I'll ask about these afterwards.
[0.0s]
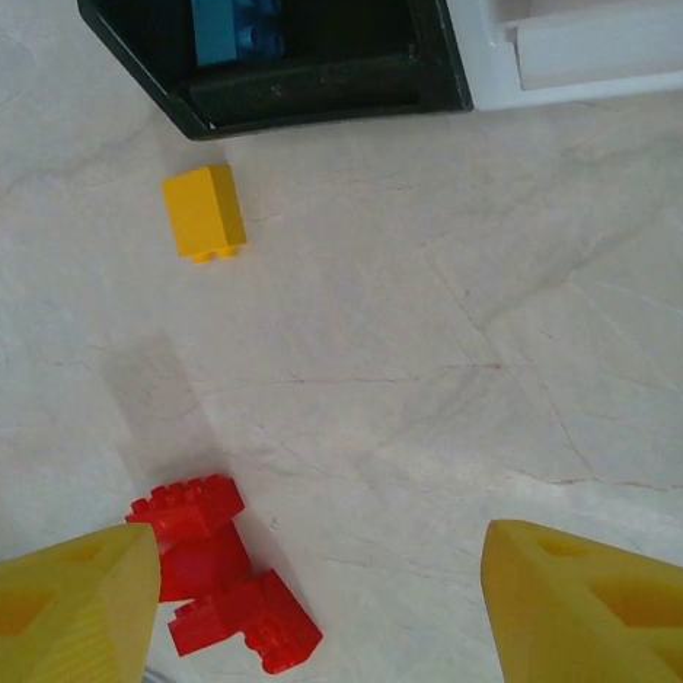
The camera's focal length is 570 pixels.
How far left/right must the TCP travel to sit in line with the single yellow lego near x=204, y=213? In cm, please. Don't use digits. Left five centimetres.
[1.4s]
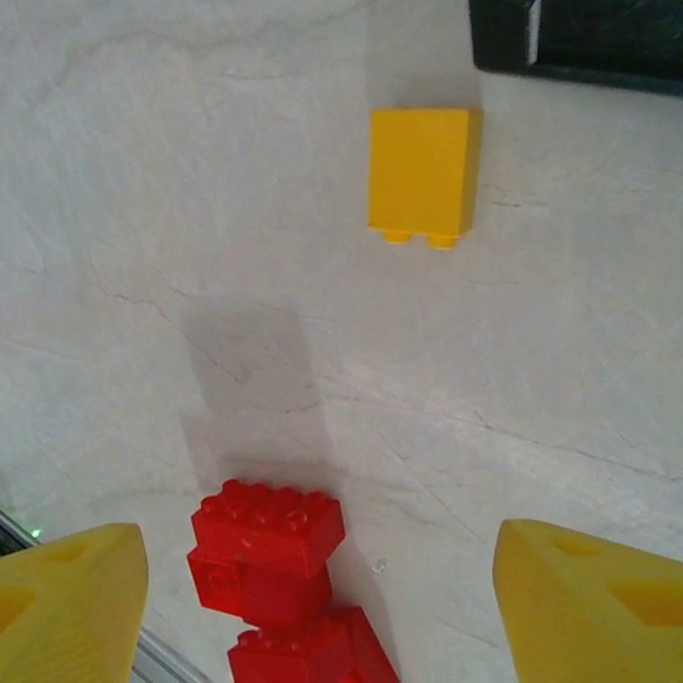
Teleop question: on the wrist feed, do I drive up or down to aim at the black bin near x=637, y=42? Up.
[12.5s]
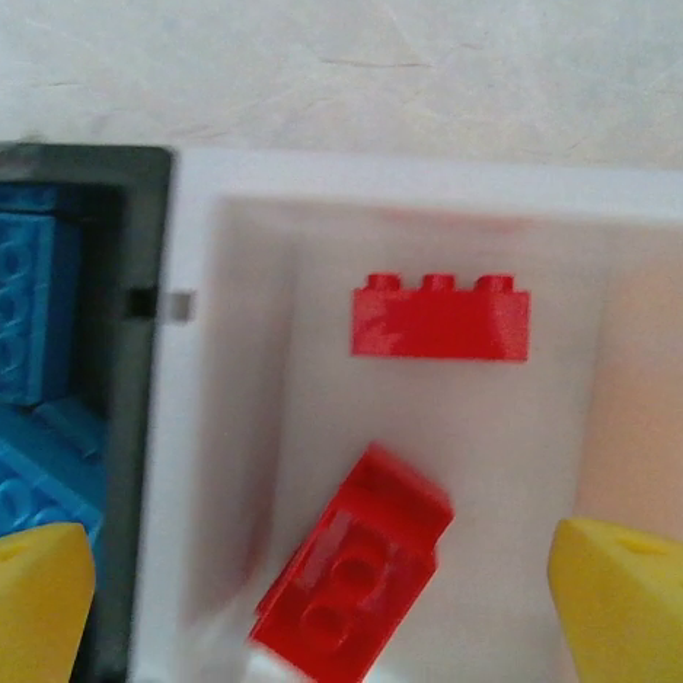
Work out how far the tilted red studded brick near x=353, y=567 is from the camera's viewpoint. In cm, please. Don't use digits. Fifteen centimetres.
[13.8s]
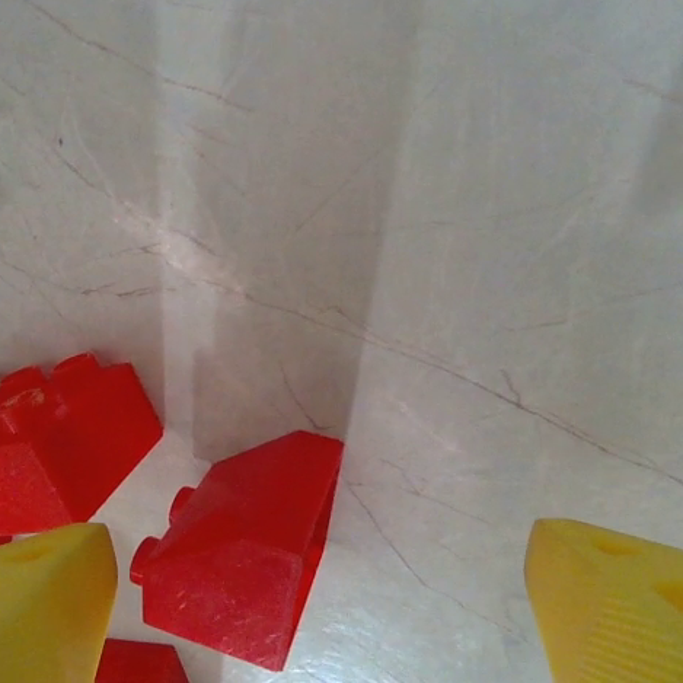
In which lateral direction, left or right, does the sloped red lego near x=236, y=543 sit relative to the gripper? Left.
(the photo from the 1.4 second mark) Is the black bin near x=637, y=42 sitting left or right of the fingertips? Right.
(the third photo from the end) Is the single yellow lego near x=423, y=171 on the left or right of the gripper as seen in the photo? Right.
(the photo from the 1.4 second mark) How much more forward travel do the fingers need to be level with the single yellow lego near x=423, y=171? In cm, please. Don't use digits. Eleven centimetres.
